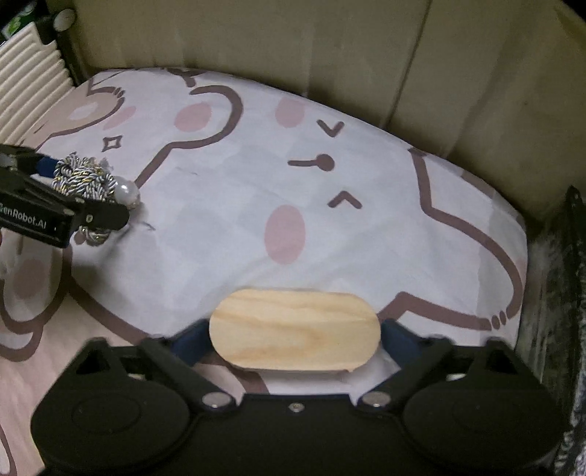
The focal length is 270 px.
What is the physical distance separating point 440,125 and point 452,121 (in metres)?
0.014

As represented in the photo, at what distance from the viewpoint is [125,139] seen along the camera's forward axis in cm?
22.4

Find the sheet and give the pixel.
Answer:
(329, 234)

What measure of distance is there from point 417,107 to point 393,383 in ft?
0.792

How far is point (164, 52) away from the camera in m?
0.270

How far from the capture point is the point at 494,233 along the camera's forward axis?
20.3 centimetres

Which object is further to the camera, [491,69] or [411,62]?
[411,62]

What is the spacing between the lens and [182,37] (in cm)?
24.0

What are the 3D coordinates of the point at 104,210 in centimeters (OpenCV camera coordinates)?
(-13.0, -2.9, 14.7)

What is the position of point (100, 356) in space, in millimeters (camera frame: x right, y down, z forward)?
(-65, 34, 68)

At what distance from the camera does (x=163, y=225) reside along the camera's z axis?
7.17 inches

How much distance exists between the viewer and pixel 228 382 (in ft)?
0.459

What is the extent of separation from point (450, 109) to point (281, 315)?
225mm

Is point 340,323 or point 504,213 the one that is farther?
point 504,213

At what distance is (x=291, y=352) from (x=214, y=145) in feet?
0.623

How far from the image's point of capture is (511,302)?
7.01 inches

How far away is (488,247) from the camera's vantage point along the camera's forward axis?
19.7 cm

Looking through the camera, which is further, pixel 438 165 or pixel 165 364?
pixel 438 165
